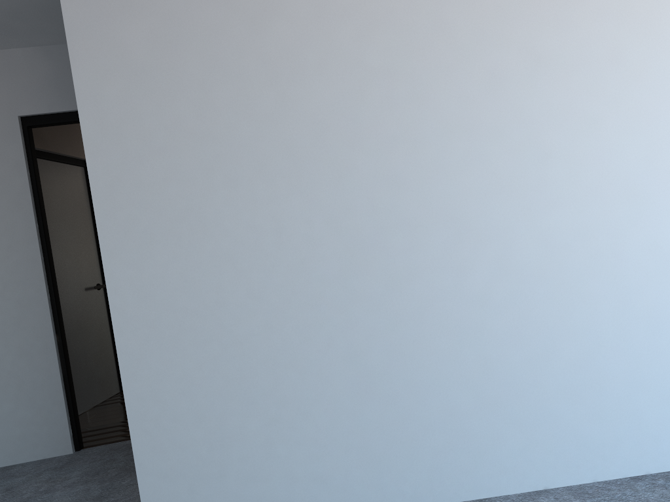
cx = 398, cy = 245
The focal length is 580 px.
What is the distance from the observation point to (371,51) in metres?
2.17

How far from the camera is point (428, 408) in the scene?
2199mm

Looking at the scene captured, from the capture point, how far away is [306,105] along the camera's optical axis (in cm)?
217

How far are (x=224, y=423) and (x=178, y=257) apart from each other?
659mm

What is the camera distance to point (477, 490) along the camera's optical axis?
2.21 m

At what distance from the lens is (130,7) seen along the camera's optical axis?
2.16 metres

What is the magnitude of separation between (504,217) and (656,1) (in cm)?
100

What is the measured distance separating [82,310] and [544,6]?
4332 mm

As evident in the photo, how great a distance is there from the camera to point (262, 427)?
2.20 metres

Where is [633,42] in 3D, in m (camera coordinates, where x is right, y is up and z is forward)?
(0.89, 0.76, 2.17)

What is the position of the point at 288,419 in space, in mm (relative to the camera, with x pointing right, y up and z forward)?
(-419, -668, 2199)

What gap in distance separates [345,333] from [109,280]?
0.92 m

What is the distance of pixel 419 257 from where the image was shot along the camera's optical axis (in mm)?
2186

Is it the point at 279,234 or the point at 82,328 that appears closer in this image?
the point at 279,234

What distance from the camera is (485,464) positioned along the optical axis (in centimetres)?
221

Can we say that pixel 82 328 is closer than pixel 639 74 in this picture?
No

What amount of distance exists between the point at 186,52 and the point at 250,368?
4.00 ft

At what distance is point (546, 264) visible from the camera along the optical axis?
2189mm

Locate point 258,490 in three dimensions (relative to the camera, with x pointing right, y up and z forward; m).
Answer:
(-0.54, -0.94, 2.21)

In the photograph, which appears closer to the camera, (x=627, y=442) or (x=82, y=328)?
(x=627, y=442)

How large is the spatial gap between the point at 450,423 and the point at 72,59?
1.98 meters
